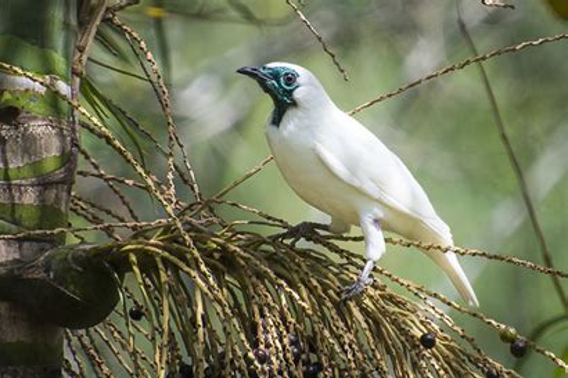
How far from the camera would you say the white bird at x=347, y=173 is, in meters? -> 1.648 m
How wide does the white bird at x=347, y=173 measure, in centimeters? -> 9.6 cm
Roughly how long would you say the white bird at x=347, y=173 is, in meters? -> 0.255 m
